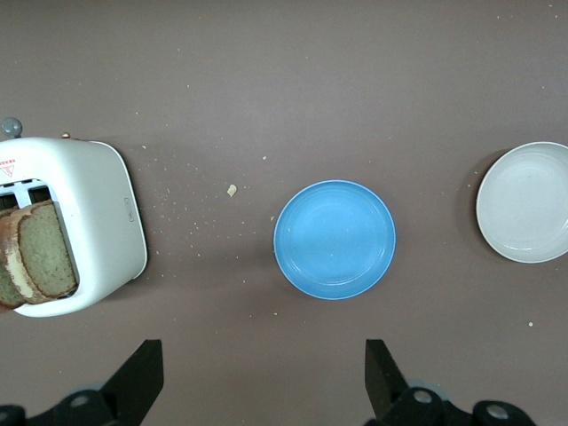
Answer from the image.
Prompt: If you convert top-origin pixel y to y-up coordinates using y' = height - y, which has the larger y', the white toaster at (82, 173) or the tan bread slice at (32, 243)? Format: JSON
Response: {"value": "the white toaster"}

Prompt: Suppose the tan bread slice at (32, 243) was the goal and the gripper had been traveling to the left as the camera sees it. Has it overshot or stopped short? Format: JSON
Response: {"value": "stopped short"}

